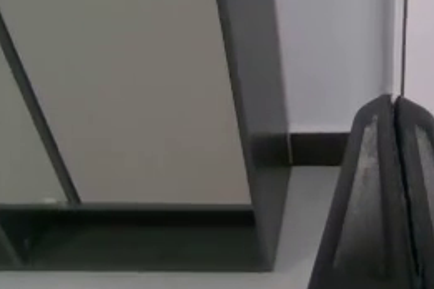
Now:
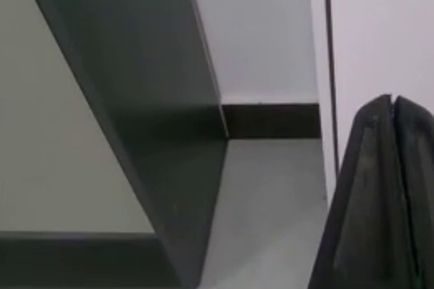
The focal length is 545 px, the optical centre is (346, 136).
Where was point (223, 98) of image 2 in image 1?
[291, 128]
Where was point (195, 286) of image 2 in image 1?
[270, 271]
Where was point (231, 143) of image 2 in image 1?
[294, 169]
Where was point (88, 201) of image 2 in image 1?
[211, 172]
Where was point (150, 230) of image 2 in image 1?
[252, 201]
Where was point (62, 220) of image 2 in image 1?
[186, 190]
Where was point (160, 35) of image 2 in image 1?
[266, 57]
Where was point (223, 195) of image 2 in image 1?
[293, 202]
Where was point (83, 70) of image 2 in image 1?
[237, 55]
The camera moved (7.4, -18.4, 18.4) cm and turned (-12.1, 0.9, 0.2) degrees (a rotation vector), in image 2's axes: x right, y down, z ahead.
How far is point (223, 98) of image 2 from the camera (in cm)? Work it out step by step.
Same point in image 1: (291, 128)
Lens distortion: small
With the camera's turn undone = (291, 128) rotated by (12.1, -0.9, -0.2) degrees = (281, 11)
Parallax in y = 11 - 98 = -87 px
Pixels from centre = 11 - 136 = -125 px
Depth = (focal length × move down - pixels from centre × move ahead) / parallax = (545 × (-18.4) - (-125) × 18.4) / (-87) = (-10028 - (-2300)) / (-87) = -7728 / (-87) = 88.8 cm
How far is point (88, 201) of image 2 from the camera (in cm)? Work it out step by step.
Same point in image 1: (211, 172)
Lens distortion: small
With the camera's turn undone = (211, 172) rotated by (12.1, -0.9, -0.2) degrees = (201, 57)
Parallax in y = 57 - 201 = -144 px
Pixels from centre = 57 - 136 = -79 px
Depth = (focal length × move down - pixels from centre × move ahead) / parallax = (545 × (-18.4) - (-79) × 18.4) / (-144) = (-10028 - (-1453.6)) / (-144) = -8574.4 / (-144) = 59.5 cm
